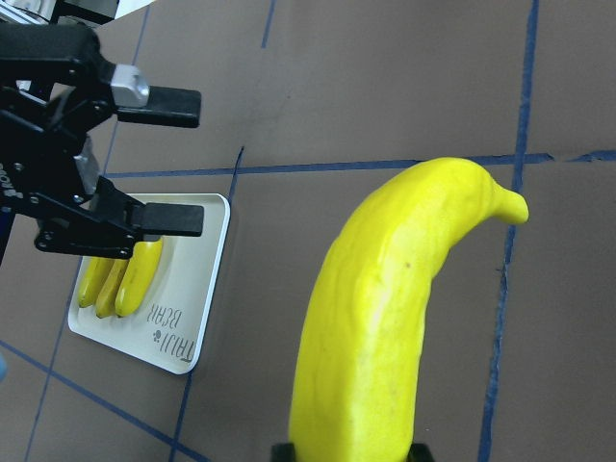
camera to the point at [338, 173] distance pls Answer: 56.0 centimetres
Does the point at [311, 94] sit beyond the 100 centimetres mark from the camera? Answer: no
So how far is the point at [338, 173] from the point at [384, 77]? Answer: 13.2 centimetres
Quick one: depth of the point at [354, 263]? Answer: 14.0 centimetres
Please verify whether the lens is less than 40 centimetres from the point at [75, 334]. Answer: no
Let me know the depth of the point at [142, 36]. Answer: 96.8 centimetres
